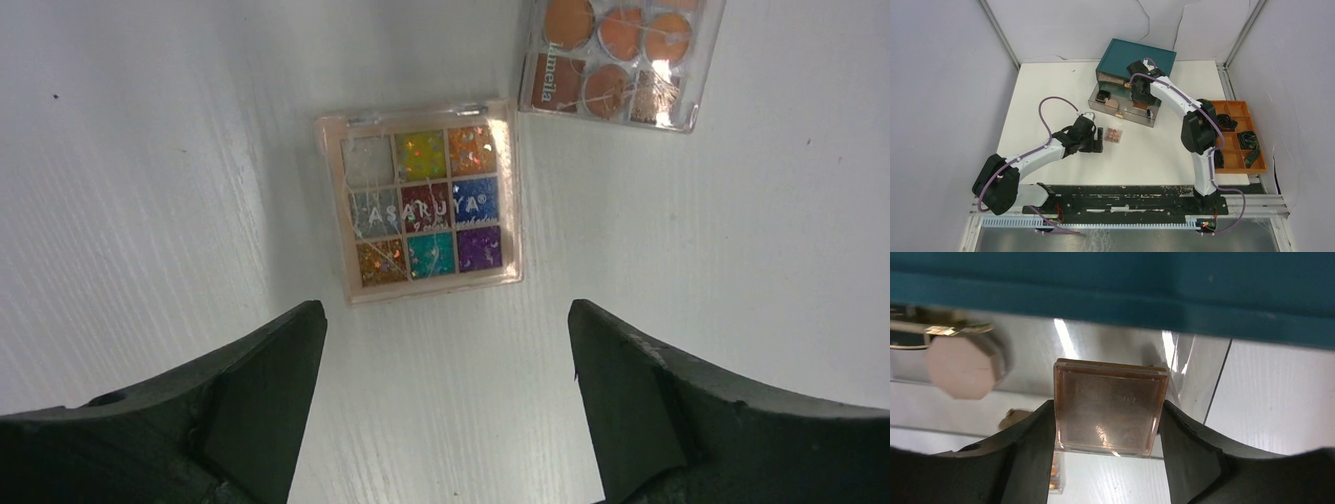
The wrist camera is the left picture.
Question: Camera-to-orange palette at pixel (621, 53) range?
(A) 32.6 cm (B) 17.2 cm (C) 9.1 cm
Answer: (B)

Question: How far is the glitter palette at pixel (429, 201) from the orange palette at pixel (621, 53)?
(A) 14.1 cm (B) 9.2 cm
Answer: (B)

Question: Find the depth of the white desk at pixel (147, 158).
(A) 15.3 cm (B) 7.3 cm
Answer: (A)

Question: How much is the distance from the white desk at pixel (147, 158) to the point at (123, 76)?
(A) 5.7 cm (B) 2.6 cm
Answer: (B)

